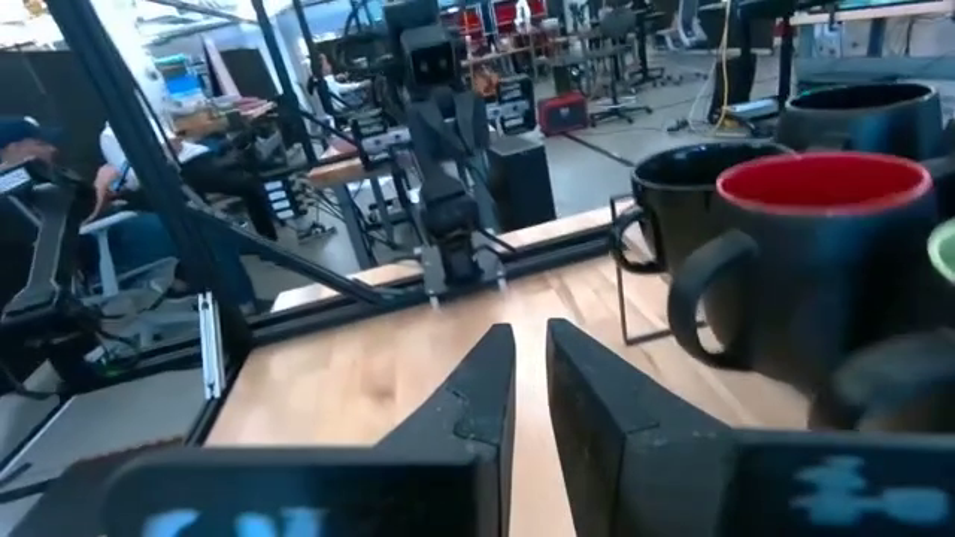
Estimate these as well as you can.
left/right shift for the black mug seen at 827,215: right 0.14 metres
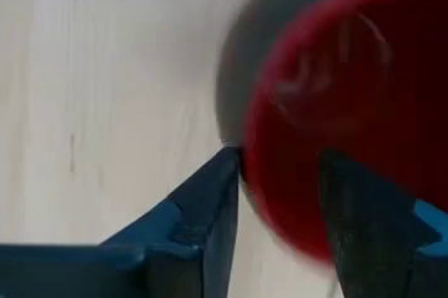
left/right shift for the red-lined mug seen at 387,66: right 0.06 metres
